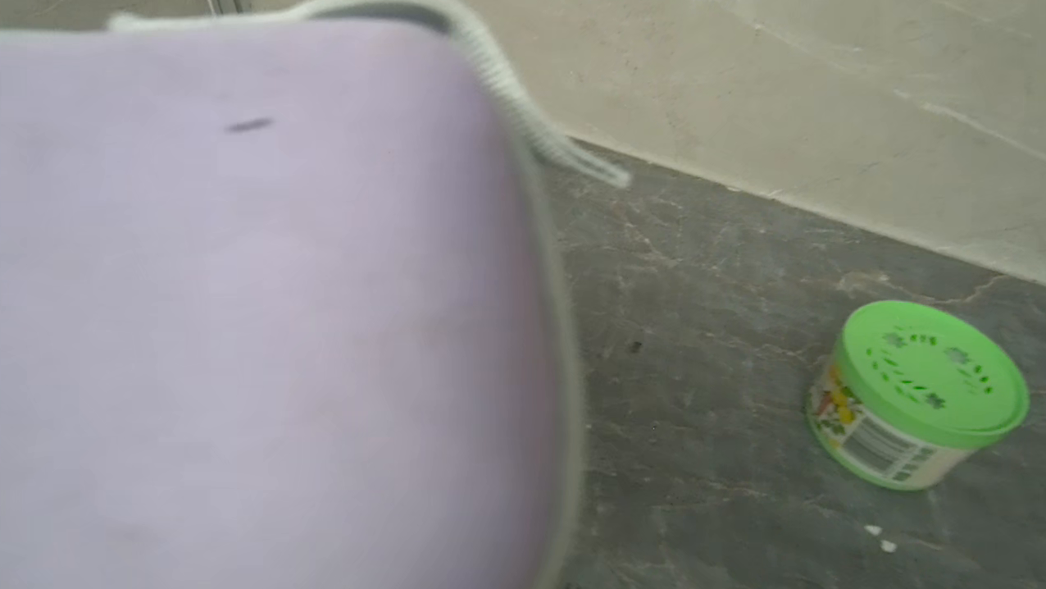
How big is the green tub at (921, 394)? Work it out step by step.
Actual size ≈ 8.1 cm
Opposite edges: (876, 484), (961, 320)
Apparent size = √((961 - 876)² + (484 - 320)²) = 185 px
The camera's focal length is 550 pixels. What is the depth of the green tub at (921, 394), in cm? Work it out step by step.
Distance from the camera = focal length · actual size / apparent size = 550 · 8.1 / 185 = 24.1 cm
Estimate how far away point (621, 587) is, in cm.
23.2
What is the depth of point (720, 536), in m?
0.24
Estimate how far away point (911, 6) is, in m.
0.31
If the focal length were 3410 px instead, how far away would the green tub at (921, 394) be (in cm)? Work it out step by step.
Distance from the camera = focal length · actual size / apparent size = 3410 · 8.1 / 185 = 149.3 cm
